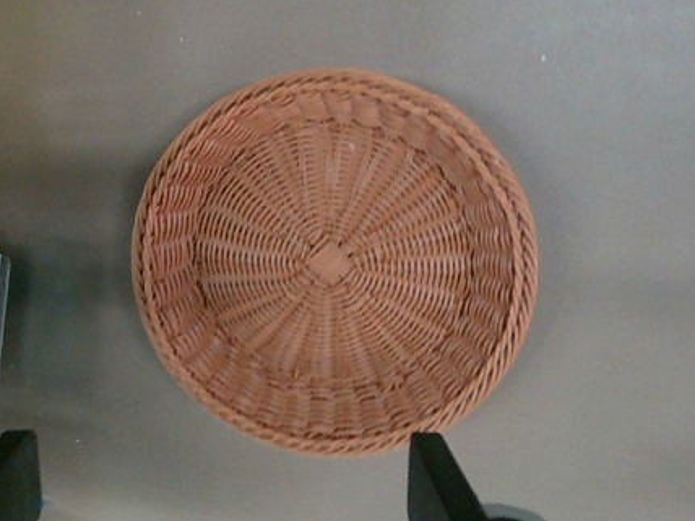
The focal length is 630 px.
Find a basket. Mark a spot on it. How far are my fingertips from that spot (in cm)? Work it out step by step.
Where the fingertips would meet: at (228, 442), depth ~ 16.3 cm
Basket: at (338, 255), depth ~ 48.9 cm
Forward = object depth - fingertip depth = 48.9 - 16.3 = 32.6 cm
Right of the fingertips ~ 6.1 cm
Down from the fingertips ~ -4.1 cm
Total distance = sqrt(forward**2 + right**2 + down**2) = sqrt(32.6**2 + 6.1**2 + (-4.1)**2) = 33.4 cm
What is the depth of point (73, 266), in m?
0.548
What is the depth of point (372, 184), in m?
0.471
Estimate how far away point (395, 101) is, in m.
0.414
